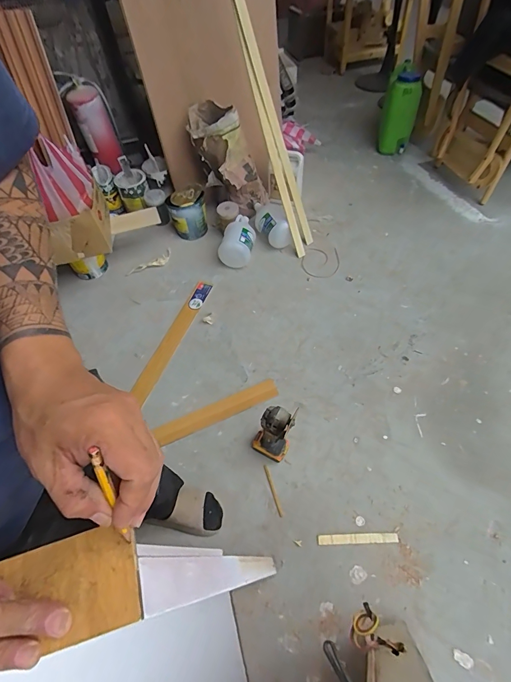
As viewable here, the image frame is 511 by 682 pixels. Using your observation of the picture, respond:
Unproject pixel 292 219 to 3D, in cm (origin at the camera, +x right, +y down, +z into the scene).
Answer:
(18.0, -59.3, 172.2)

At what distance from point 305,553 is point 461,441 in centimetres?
63.9

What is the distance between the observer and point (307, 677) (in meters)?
0.886

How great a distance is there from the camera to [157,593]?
290mm

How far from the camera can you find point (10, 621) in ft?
0.798

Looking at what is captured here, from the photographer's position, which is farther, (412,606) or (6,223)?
(412,606)

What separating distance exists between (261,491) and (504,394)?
0.942 m

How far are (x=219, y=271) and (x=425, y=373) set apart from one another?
1041 mm

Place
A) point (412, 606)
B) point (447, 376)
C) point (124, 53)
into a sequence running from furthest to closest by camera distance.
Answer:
point (124, 53) → point (447, 376) → point (412, 606)

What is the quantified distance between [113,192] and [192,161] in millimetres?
493

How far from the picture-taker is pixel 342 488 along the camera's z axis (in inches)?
45.07

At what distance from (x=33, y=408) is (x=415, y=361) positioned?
53.81 inches

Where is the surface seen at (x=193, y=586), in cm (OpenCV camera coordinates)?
(-6.5, 25.9, 37.2)

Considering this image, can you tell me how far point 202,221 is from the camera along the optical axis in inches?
70.40

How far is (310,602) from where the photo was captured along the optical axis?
97.6 centimetres

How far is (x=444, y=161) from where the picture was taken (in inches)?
78.28

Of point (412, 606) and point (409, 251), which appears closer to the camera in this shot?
point (412, 606)

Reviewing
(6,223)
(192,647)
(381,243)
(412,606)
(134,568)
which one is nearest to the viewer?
(134,568)

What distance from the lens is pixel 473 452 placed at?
116.9 cm

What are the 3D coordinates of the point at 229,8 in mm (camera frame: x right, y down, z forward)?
(-94, -1204, 1275)

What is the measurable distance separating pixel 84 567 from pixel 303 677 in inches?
36.94

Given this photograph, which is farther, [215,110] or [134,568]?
[215,110]

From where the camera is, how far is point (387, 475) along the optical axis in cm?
115.5
